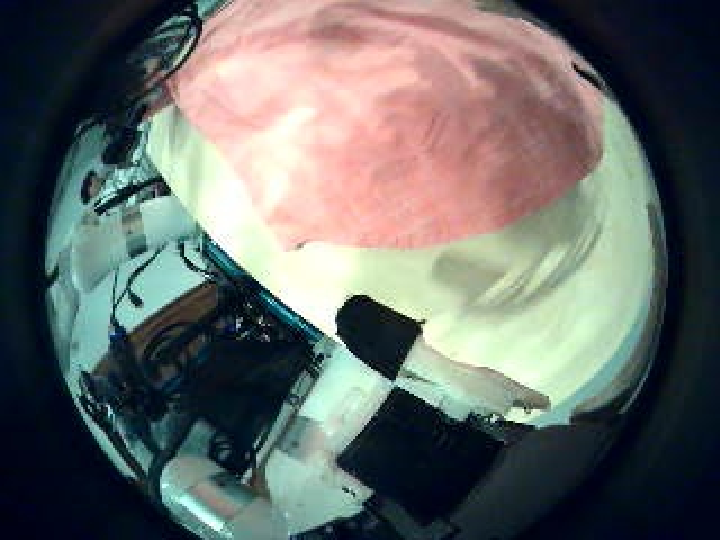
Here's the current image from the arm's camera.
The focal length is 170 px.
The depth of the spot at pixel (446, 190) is 8.5 centimeters.
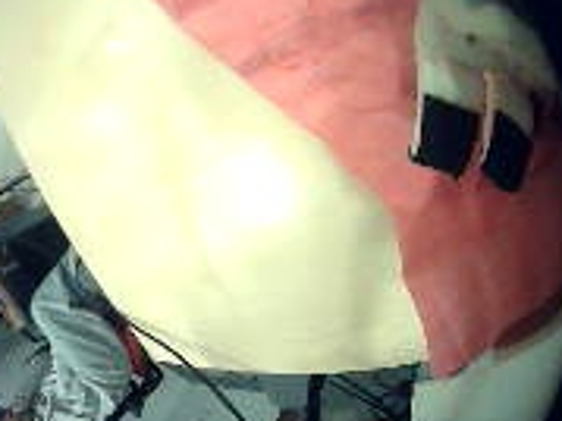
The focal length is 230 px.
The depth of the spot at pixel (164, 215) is 18.3 centimeters.
